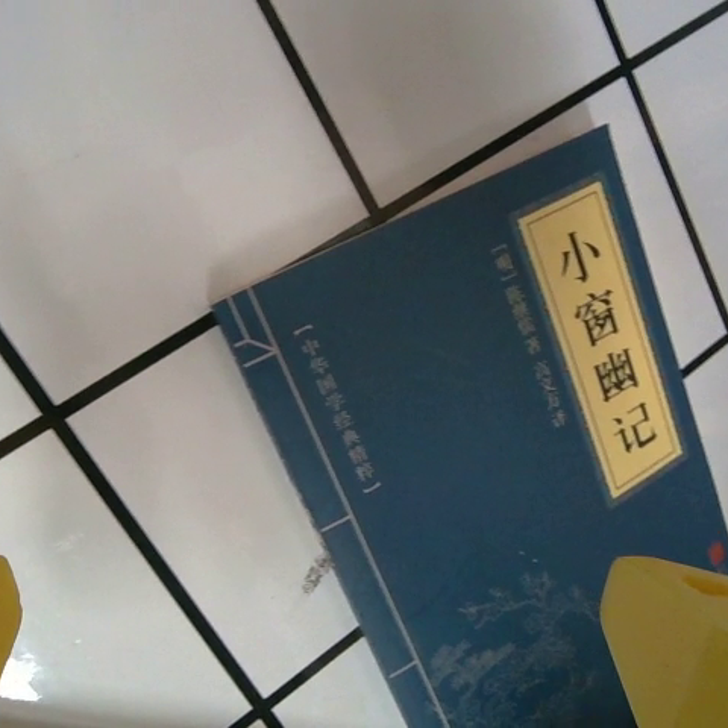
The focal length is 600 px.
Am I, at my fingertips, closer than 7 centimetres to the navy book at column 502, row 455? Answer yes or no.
No
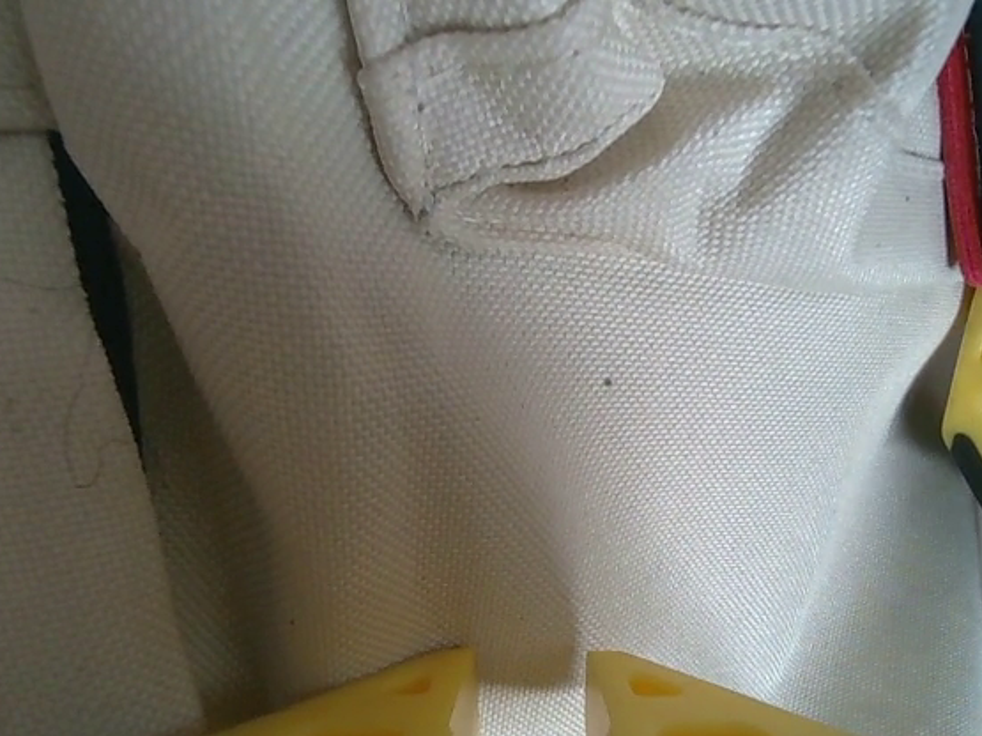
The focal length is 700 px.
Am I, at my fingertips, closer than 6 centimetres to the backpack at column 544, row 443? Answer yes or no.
Yes
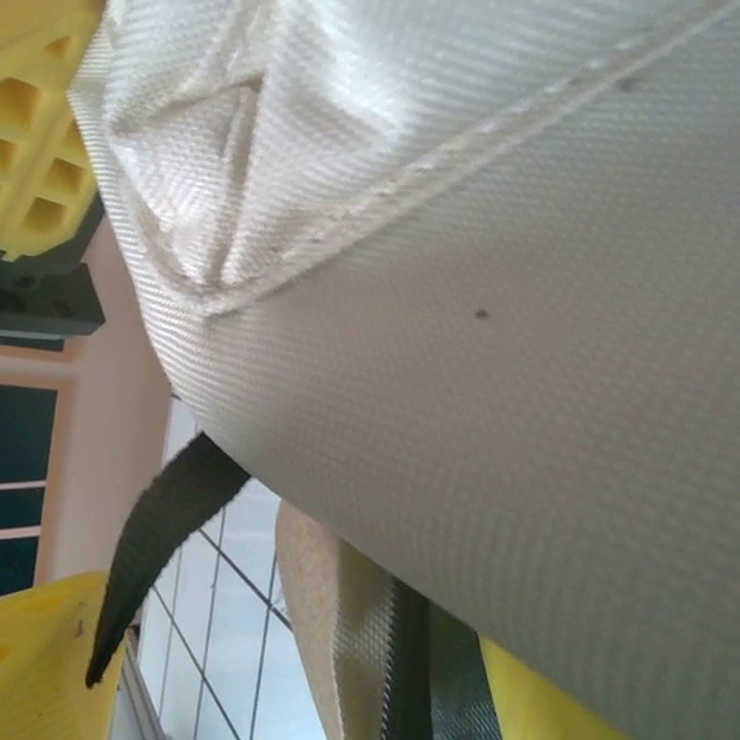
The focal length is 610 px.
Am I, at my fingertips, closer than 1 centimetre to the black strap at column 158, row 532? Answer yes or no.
No
